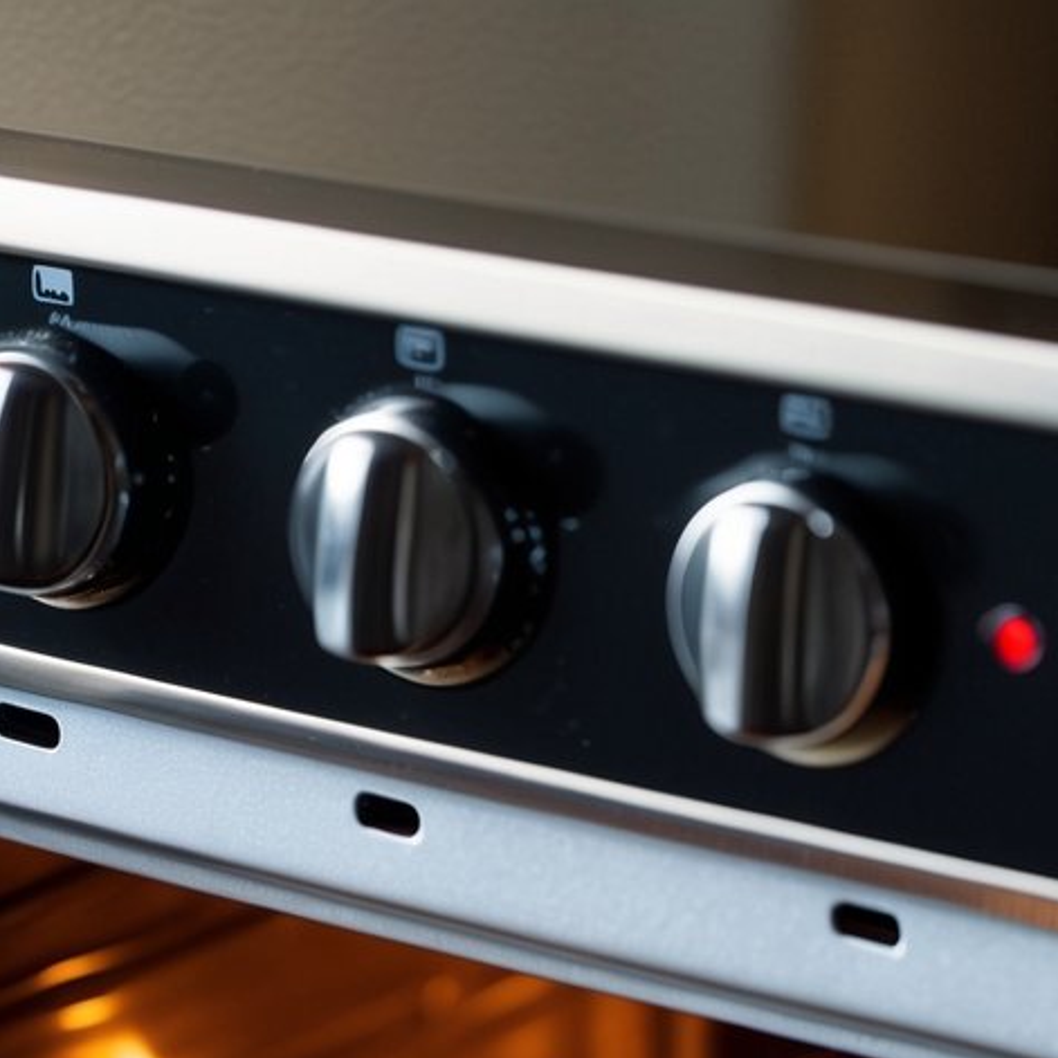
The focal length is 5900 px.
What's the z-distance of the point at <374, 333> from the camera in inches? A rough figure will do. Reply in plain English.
Close to 36 inches.
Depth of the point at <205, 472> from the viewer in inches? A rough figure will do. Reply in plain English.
Estimated at 37 inches.
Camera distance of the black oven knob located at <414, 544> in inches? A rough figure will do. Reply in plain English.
Close to 35 inches.
